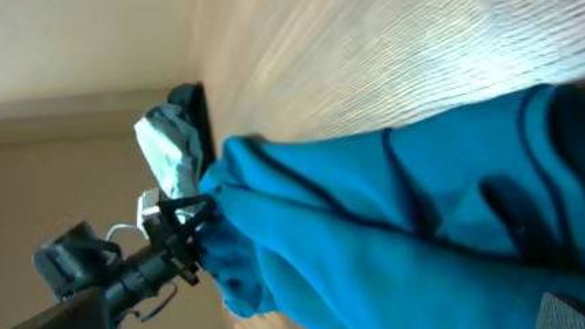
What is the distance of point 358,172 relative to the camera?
0.26 metres

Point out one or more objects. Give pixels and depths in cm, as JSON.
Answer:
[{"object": "shirt", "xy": [450, 233], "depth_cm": 18.3}]

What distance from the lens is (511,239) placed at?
152 mm

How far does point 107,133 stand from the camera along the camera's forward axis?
1.19m

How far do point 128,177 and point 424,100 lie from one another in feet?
3.59

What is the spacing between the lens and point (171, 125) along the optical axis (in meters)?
0.85

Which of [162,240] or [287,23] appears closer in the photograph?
[287,23]

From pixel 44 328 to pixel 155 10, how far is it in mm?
804

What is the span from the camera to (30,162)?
3.711ft

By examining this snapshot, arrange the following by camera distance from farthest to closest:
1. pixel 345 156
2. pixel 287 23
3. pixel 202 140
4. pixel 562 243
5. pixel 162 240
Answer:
pixel 202 140 > pixel 162 240 > pixel 287 23 > pixel 345 156 > pixel 562 243

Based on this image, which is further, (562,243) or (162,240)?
(162,240)

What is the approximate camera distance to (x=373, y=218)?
25.0cm

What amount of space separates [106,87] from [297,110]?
0.88m

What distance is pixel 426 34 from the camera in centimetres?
20.1

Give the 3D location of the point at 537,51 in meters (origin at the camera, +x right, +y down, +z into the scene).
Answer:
(0.085, -0.039, 0.145)

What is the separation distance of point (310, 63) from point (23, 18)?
1.984 feet

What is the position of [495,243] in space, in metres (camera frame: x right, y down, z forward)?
(0.076, 0.029, 0.160)

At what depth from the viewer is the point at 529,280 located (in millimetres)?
140
